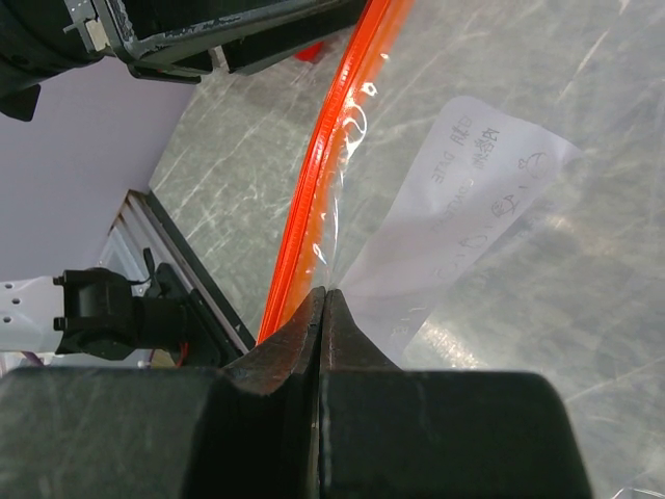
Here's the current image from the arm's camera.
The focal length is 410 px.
<question>From this vantage point, how far off is the point at x=433, y=167?
a) 0.34 m b) 0.22 m</question>
<answer>a</answer>
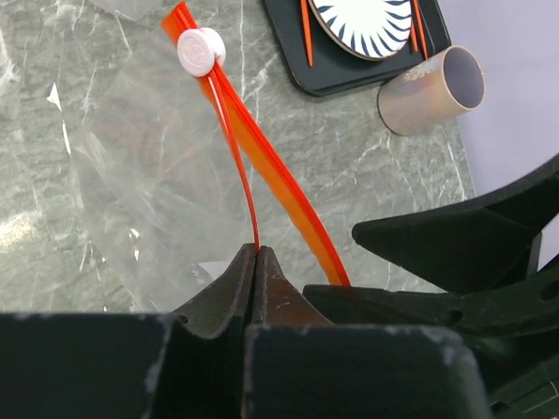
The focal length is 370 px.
<question>From this vantage point, how far off is the point at x=28, y=191?
a) 1.00 m b) 0.33 m c) 0.57 m d) 1.76 m</question>
<answer>b</answer>
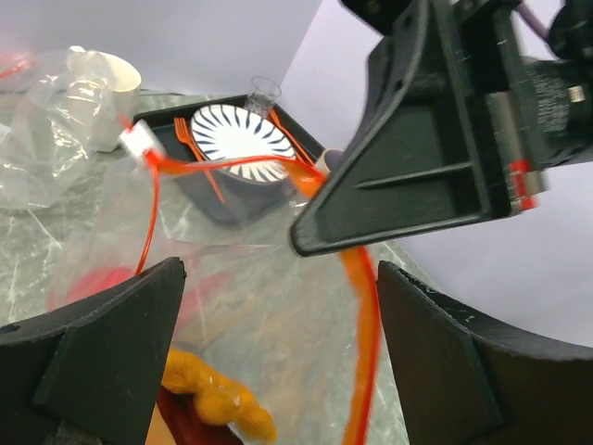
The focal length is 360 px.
<question>From this vantage point, how far off is the point at x=460, y=190?
a) 0.15 m b) 0.08 m</question>
<answer>a</answer>
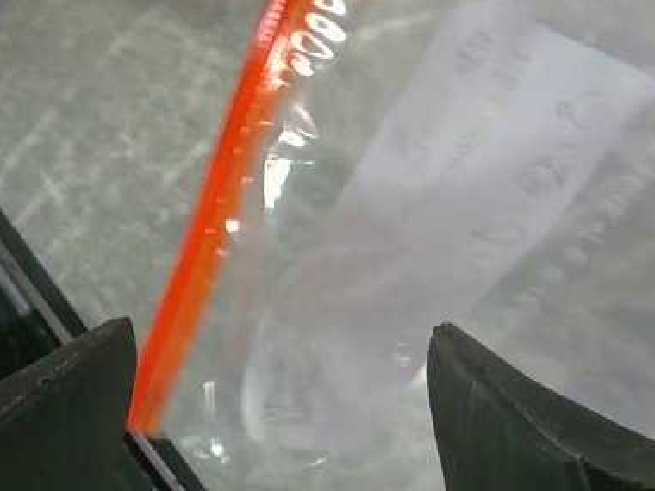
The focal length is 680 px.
<question>From this vantage point, how far off is the point at x=609, y=274?
a) 0.73 m b) 0.18 m c) 0.46 m d) 0.29 m</question>
<answer>d</answer>
